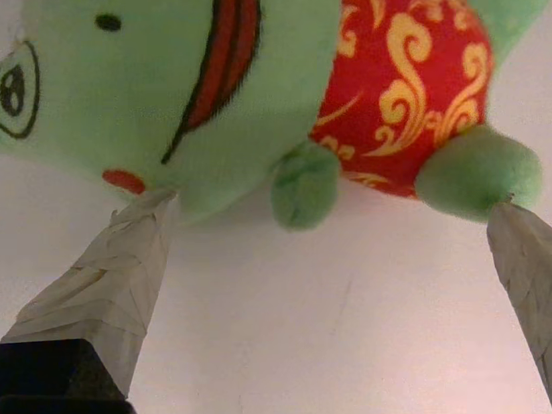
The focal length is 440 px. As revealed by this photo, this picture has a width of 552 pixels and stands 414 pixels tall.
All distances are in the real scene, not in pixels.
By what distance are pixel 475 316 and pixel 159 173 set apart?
17.4cm

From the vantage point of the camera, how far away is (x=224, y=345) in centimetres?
20.6

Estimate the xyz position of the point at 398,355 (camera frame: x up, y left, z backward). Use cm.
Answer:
(-7.5, -6.2, -21.4)

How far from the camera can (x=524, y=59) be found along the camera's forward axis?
0.818ft

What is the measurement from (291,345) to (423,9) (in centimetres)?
15.5

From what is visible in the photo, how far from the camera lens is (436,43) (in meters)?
0.155

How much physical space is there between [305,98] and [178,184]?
0.193 ft

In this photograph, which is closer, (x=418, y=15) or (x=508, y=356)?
(x=418, y=15)

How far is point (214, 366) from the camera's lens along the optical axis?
0.204m

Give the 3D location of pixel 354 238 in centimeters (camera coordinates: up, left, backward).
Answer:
(-1.6, -4.0, -22.1)

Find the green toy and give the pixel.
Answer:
[242,90]

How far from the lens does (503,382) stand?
219mm

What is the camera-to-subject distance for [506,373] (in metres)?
0.219

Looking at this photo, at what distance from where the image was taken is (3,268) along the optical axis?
0.201 metres

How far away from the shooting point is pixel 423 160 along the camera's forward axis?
0.170m

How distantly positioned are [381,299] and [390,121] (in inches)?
3.88
